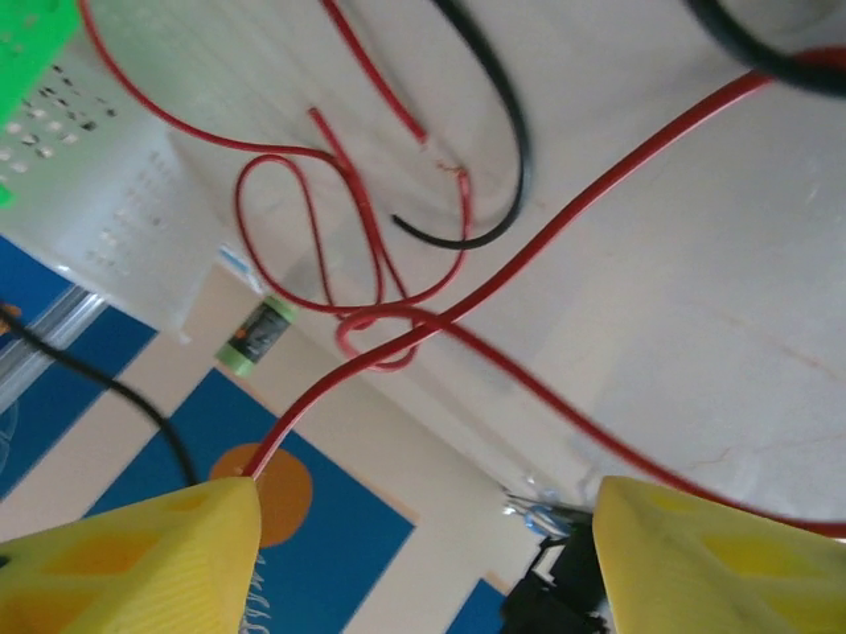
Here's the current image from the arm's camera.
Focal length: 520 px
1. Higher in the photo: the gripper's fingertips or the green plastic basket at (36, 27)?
The green plastic basket at (36, 27)
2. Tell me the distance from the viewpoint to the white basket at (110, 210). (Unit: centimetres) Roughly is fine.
30 centimeters
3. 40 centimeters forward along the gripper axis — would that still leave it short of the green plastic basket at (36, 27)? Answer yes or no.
No
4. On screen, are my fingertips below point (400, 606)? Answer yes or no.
No
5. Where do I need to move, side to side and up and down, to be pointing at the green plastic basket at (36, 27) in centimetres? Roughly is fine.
16 centimeters left, then 8 centimeters up
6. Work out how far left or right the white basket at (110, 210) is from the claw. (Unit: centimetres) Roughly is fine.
18 centimeters left
